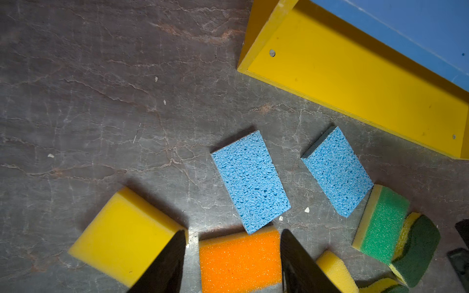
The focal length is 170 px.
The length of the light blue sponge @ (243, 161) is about 120 mm.
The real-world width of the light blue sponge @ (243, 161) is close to 75 mm.
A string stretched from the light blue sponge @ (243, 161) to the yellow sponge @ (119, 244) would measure 167 mm.
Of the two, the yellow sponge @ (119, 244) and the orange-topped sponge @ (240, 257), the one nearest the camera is the yellow sponge.
